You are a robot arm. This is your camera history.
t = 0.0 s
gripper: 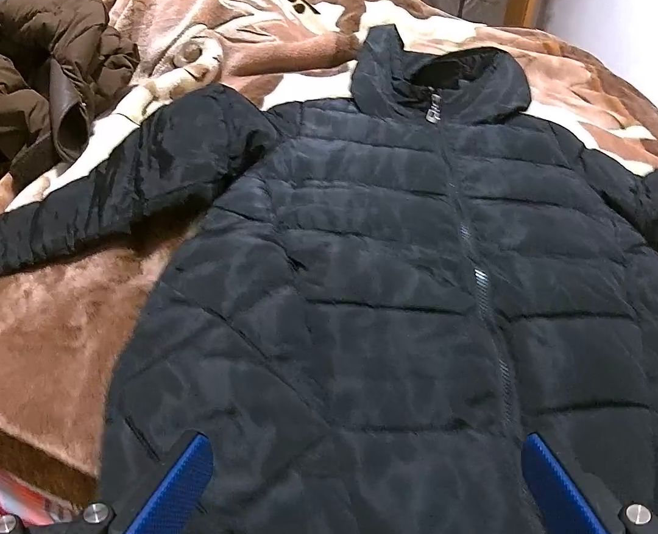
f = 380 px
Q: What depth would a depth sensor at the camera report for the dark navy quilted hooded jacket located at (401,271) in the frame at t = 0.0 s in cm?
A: 27.8 centimeters.
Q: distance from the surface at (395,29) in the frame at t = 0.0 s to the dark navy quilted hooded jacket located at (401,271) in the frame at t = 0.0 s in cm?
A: 46.7 centimeters.
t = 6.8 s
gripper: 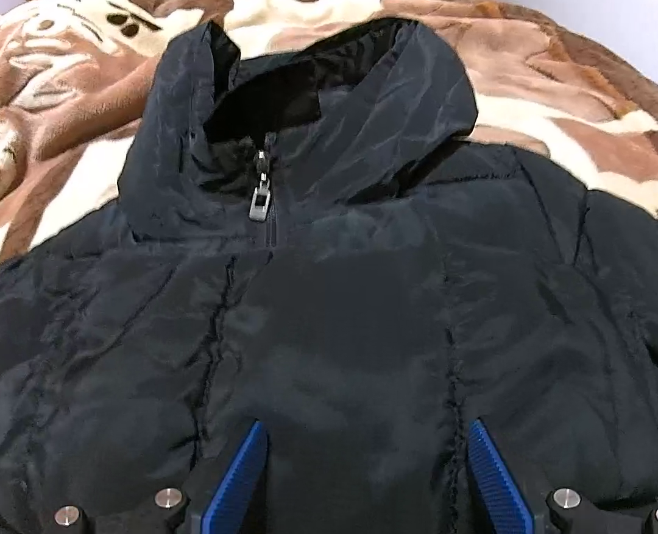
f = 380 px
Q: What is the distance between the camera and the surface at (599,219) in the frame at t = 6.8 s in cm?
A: 20.4 centimeters.
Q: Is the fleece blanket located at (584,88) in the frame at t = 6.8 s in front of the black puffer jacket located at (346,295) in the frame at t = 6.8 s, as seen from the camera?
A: No.
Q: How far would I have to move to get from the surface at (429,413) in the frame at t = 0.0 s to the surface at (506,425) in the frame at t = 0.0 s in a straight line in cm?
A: 5.0 centimeters.
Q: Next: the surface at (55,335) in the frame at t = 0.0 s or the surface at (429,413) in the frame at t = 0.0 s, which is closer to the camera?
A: The surface at (429,413) in the frame at t = 0.0 s.
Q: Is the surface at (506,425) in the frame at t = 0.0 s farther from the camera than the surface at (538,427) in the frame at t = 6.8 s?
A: Yes.
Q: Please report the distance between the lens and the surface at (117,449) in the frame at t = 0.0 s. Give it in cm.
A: 16.0 centimeters.
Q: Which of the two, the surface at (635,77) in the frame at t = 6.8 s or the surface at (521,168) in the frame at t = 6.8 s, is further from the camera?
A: The surface at (635,77) in the frame at t = 6.8 s.
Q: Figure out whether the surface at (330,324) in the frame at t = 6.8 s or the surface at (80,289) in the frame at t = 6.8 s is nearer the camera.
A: The surface at (330,324) in the frame at t = 6.8 s.
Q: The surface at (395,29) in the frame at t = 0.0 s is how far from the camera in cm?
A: 52.0 centimeters.
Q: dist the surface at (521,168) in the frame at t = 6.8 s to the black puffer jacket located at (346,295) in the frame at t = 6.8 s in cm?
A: 16.4 centimeters.
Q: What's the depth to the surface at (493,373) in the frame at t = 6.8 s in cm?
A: 12.9 centimeters.
